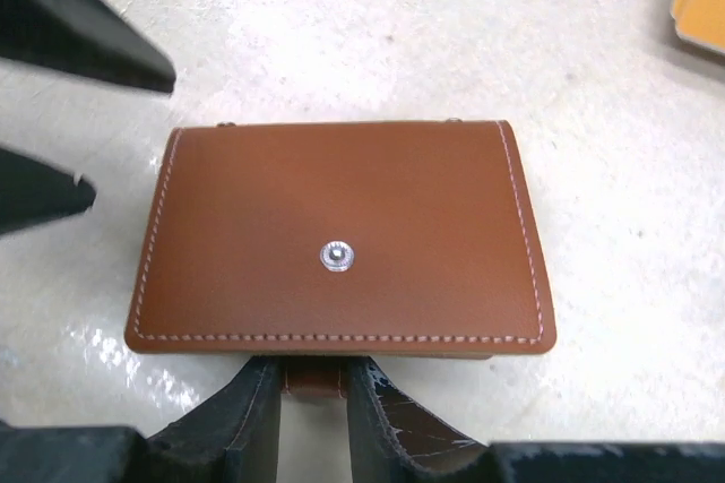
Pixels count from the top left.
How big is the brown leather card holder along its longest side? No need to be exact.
4 in.
